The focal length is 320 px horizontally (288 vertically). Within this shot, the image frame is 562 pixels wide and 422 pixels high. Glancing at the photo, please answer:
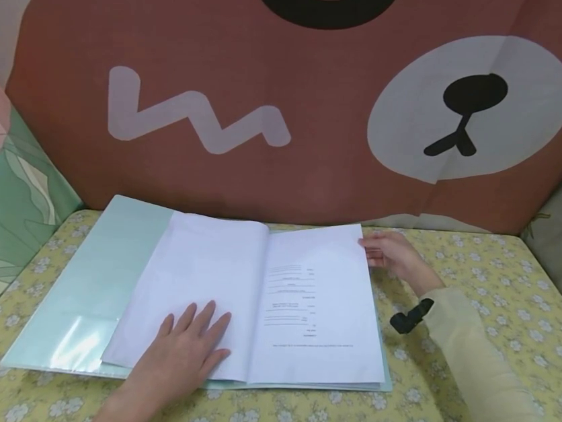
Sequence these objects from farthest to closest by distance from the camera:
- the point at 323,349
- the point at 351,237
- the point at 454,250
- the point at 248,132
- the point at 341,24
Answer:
the point at 454,250 > the point at 351,237 > the point at 248,132 > the point at 323,349 > the point at 341,24

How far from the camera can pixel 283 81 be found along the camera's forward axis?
0.464 meters

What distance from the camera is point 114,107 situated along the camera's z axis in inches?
19.78

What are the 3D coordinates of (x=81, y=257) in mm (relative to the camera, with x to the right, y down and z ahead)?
(-304, 79, 512)

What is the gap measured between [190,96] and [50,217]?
40.8 centimetres

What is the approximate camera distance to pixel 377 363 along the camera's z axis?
0.457 metres

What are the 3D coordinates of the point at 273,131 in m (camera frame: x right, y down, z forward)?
(-0.012, -0.145, 0.519)

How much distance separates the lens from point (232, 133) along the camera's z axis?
1.709 ft

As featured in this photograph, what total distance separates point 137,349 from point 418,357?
1.355 ft

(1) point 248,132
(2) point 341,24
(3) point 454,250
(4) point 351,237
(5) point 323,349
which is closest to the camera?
(2) point 341,24

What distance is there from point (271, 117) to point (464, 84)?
0.307 meters

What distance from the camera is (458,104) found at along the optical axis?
0.490 m

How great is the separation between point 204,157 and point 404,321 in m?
0.433

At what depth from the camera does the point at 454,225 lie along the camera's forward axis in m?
0.694

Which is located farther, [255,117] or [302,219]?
[302,219]

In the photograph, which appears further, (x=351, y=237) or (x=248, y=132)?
(x=351, y=237)

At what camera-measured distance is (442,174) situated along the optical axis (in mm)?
589

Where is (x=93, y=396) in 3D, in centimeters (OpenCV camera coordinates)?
(-25.1, 27.6, 45.4)

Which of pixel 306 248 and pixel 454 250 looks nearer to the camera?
pixel 306 248

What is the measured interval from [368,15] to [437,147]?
272mm

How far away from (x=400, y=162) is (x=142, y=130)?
0.446 m

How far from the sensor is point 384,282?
597mm

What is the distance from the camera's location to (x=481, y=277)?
24.06 inches
